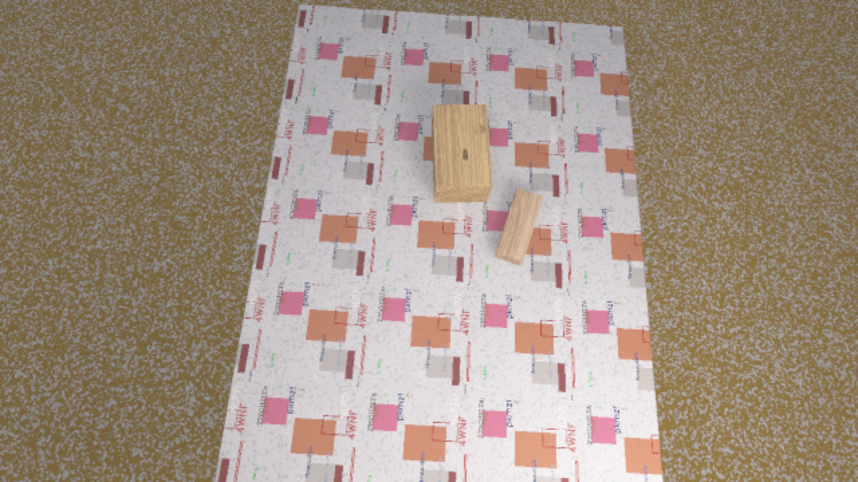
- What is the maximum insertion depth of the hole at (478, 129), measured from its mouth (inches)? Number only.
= 0.2
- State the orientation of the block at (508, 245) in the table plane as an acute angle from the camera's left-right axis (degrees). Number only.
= 70
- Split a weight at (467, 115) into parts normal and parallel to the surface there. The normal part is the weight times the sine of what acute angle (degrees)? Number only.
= 90
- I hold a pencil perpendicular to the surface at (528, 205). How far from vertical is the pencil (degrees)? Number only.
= 0
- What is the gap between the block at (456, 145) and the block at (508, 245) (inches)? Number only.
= 1.8
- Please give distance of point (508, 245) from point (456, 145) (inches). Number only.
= 8.3
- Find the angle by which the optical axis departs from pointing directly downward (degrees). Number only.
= 19
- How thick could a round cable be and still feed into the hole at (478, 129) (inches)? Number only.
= 0.9
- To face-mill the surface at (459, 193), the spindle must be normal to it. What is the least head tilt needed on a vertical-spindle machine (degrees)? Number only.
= 90
